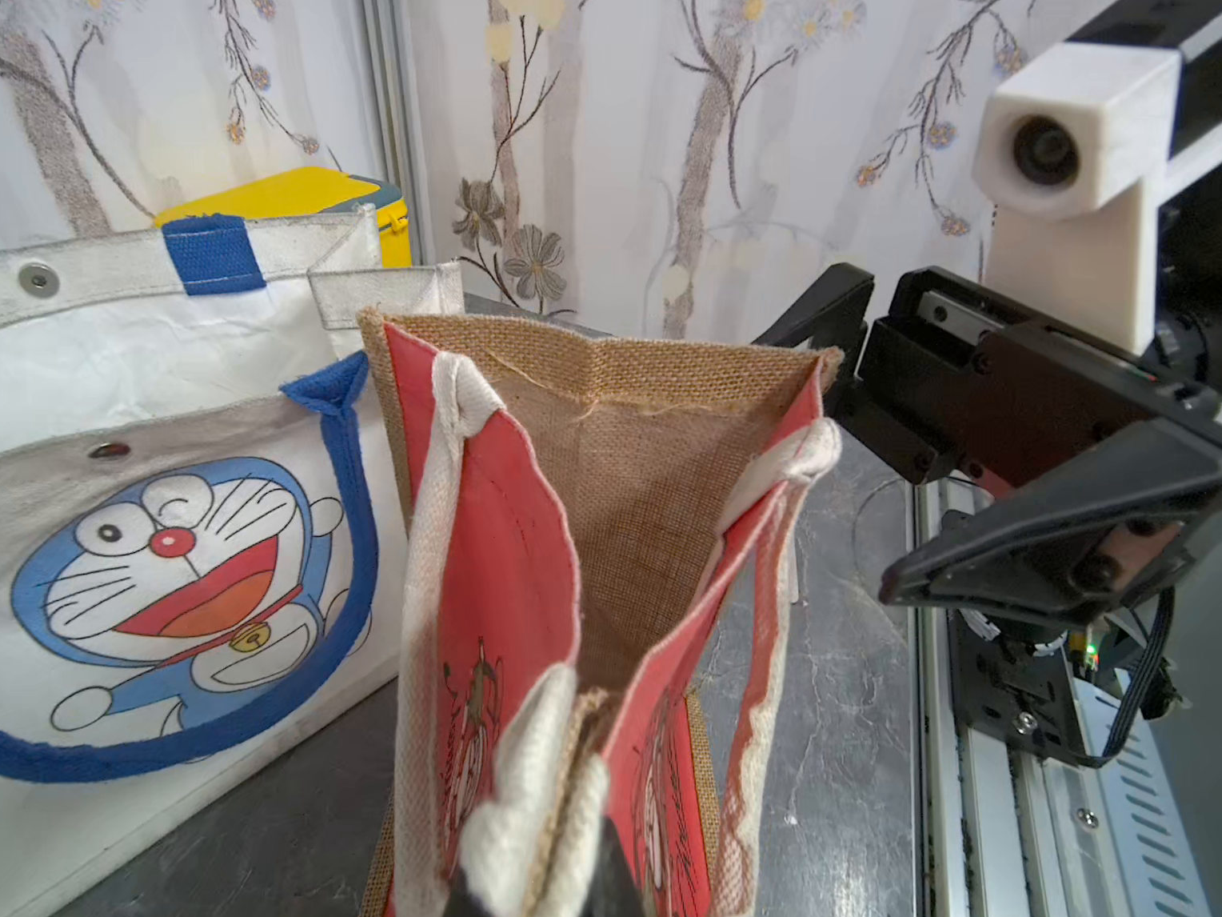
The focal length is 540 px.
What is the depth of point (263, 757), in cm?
29.8
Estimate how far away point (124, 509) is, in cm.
20.8
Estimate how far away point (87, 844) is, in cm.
25.6
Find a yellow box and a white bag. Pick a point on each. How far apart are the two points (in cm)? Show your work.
Yellow box: at (307, 190), depth ≈ 55.1 cm
White bag: at (105, 561), depth ≈ 21.4 cm
Offset in the image plane ≈ 30.9 cm
Depth offset = 55.1 − 21.4 = 33.7 cm
Total distance = √(offset in the image plane² + depth offset²) = √(30.9² + 33.7²) = 45.7 cm
